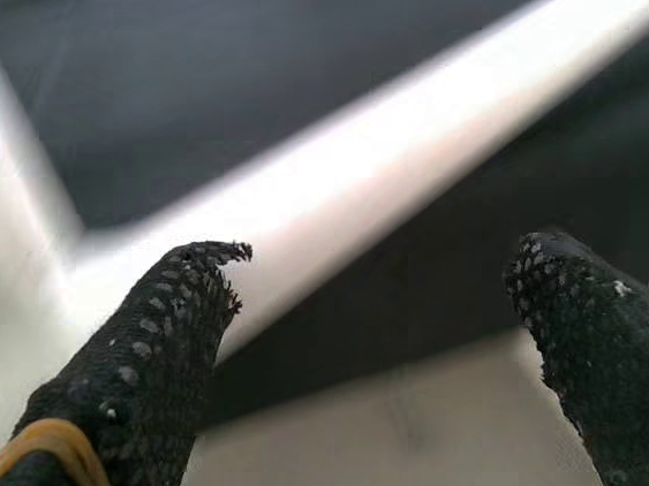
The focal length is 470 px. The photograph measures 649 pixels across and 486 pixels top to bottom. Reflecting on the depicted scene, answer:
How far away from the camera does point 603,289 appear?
0.230 ft

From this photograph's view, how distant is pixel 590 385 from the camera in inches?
2.82

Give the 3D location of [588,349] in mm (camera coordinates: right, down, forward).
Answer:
(41, 17, 72)

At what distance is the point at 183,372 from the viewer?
7.3cm

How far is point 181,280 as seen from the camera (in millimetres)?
78

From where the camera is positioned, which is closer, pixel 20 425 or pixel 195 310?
pixel 20 425

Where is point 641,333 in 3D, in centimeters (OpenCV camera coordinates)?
(4.3, 1.2, 6.2)

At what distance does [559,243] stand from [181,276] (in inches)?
2.69

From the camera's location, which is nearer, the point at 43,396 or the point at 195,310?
the point at 43,396

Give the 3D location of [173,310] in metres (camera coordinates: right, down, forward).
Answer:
(-0.023, 0.010, 0.072)

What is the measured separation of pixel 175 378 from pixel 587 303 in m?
0.06

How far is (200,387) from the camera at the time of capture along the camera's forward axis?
0.269 feet

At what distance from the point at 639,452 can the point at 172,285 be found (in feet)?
0.23

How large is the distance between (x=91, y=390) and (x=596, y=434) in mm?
71

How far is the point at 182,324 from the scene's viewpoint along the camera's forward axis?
74 millimetres

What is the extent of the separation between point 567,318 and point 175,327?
63mm

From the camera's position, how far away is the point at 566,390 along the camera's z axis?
79 mm

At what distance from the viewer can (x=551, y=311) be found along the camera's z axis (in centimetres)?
8.3

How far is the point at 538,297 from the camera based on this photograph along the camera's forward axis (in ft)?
0.29
